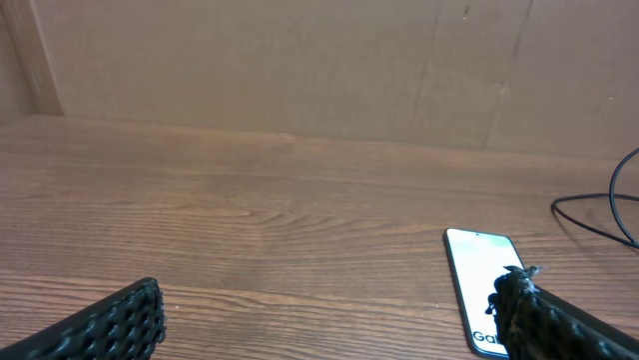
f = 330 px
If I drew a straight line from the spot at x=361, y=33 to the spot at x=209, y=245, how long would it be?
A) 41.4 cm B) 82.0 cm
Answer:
A) 41.4 cm
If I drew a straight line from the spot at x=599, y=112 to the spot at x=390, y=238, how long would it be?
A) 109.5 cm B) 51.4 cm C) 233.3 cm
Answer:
B) 51.4 cm
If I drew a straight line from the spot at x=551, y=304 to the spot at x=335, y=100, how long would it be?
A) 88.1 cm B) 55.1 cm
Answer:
B) 55.1 cm
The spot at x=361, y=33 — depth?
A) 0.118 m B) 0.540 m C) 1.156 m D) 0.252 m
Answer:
B) 0.540 m
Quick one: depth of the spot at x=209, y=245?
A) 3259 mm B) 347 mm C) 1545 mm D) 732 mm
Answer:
B) 347 mm
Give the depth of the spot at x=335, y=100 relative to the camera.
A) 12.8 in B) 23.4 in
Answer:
B) 23.4 in
